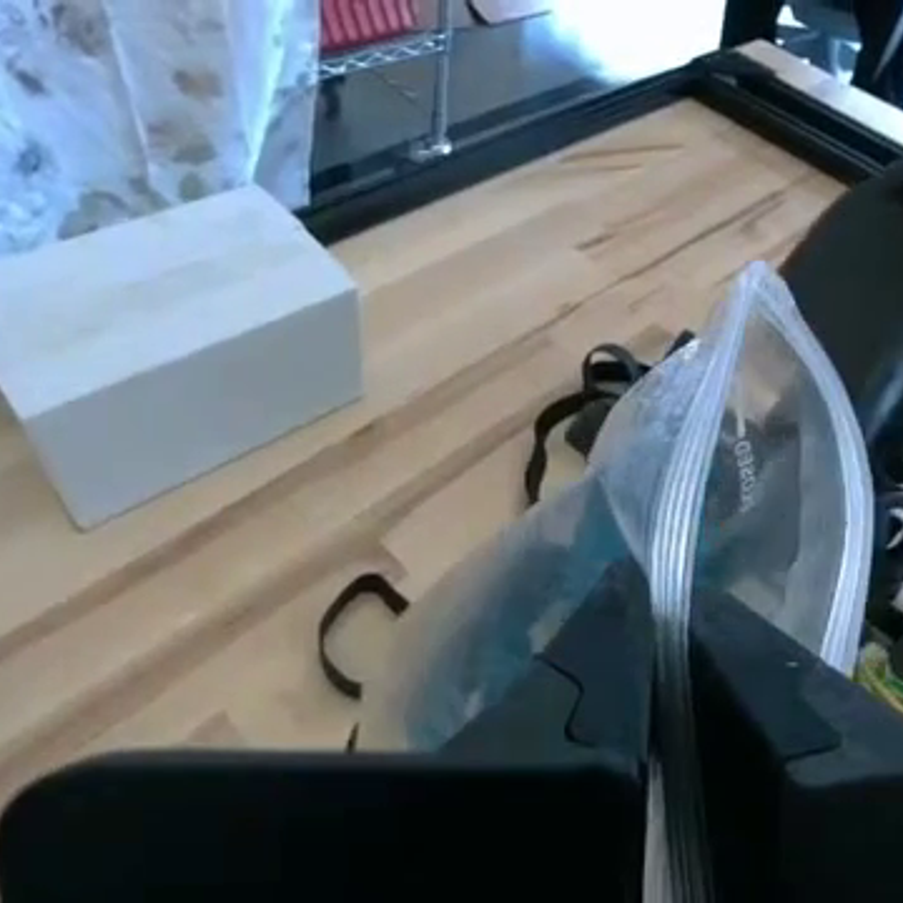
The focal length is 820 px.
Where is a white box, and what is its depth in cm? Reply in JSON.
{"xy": [161, 334], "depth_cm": 35.7}
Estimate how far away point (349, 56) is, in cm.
168.7
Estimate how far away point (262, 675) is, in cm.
34.7
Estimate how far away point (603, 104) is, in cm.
68.9
